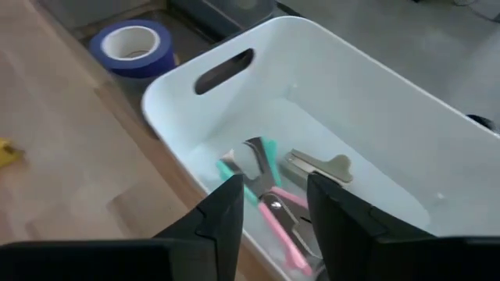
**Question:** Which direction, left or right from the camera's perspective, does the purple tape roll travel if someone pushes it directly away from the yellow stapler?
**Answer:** right

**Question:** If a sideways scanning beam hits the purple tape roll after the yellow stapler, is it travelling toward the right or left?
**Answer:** right

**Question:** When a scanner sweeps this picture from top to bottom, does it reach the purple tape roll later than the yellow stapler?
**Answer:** no

